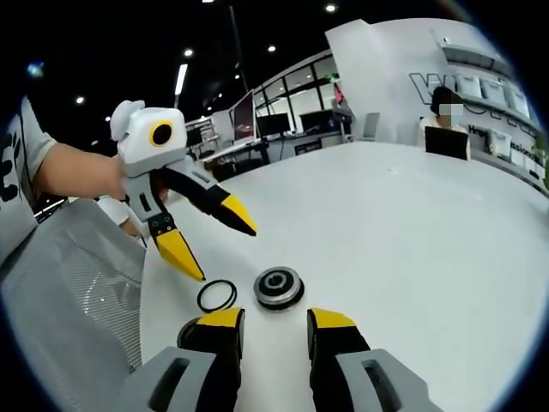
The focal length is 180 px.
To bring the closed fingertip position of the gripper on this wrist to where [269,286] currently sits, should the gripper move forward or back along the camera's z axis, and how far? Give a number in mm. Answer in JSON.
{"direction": "forward", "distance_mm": 22}

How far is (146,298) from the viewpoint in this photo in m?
0.179

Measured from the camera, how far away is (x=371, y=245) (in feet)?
0.635

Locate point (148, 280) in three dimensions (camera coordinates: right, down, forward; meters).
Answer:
(-0.189, 0.091, 0.212)

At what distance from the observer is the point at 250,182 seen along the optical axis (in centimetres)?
55.7

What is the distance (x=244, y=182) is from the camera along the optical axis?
574 millimetres

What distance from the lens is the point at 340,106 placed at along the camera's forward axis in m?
1.933

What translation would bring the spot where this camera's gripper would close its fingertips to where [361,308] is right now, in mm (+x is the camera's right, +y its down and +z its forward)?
(68, 13, 2)

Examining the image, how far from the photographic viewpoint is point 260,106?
12.479ft

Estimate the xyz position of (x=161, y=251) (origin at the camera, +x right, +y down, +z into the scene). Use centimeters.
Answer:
(-9.8, 2.8, 13.2)

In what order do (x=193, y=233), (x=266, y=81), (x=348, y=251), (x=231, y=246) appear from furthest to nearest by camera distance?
(x=266, y=81) → (x=193, y=233) → (x=231, y=246) → (x=348, y=251)

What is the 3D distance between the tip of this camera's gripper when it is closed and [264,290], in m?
0.026

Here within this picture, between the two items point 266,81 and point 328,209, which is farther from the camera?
point 266,81

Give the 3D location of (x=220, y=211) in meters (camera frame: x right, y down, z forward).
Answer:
(-0.057, -0.008, 0.184)

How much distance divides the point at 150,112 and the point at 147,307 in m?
0.222

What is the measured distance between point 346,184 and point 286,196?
138 mm

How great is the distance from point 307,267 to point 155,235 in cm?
15.2

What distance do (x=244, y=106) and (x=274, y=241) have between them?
775 mm

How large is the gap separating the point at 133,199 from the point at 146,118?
0.261 feet

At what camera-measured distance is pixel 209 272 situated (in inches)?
8.27

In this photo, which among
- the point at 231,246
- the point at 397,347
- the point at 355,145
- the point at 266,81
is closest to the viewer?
the point at 397,347

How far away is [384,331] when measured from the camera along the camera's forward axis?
0.101 m

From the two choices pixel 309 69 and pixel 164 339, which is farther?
pixel 309 69

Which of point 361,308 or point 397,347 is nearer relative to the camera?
point 397,347

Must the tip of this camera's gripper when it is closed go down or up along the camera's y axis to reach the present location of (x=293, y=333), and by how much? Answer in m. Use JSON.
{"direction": "down", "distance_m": 0.029}

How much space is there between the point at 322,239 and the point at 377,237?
0.071 meters

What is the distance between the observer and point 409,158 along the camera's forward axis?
1.669 feet
